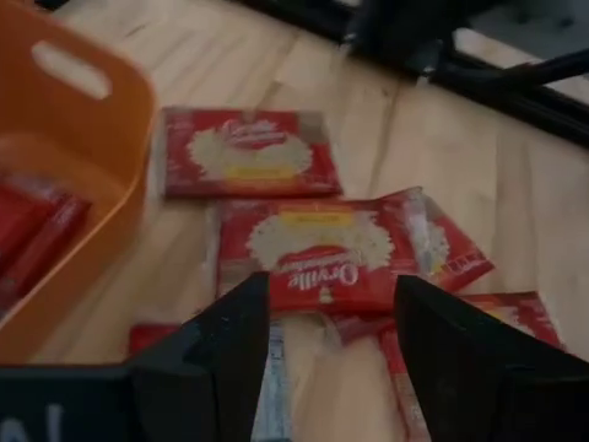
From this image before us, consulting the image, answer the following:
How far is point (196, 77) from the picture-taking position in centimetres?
42.6

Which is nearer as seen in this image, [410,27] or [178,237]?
[178,237]

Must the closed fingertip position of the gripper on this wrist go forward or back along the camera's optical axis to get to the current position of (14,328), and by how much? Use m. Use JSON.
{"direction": "forward", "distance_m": 0.088}

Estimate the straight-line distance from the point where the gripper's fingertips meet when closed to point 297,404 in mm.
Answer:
191

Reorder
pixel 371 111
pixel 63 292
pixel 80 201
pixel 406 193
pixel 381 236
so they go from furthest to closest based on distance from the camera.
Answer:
pixel 371 111 > pixel 406 193 > pixel 381 236 > pixel 80 201 > pixel 63 292

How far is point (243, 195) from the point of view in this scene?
1.125 feet

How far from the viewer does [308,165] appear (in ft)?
1.24

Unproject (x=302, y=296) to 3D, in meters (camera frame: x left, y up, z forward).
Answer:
(-0.006, -0.055, 0.288)

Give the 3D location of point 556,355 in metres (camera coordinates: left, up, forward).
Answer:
(-0.042, -0.022, 0.062)

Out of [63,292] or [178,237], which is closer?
[63,292]

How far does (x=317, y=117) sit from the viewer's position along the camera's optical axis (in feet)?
1.38

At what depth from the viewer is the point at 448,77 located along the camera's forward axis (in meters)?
0.52

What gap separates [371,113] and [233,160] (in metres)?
0.19

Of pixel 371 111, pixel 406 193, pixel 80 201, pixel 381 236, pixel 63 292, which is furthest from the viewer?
pixel 371 111

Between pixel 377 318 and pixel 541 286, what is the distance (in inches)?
7.61

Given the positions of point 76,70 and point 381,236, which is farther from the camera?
point 76,70

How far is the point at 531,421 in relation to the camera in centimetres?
5.3

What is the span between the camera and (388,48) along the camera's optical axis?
1.625 feet

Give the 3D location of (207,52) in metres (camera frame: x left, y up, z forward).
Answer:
(0.098, 0.192, 0.455)

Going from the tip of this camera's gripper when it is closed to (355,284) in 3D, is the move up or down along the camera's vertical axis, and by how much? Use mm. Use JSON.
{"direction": "down", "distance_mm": 27}

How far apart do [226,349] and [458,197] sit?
0.40 m

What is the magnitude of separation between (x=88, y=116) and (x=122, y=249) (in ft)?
0.33

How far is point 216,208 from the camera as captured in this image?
0.34 meters

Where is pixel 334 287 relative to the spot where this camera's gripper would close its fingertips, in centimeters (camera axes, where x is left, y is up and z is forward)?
(-1.7, -2.9, 18.5)

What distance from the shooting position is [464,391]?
7.0 centimetres

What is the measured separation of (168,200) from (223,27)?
27.0 centimetres

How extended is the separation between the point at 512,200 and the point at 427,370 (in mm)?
416
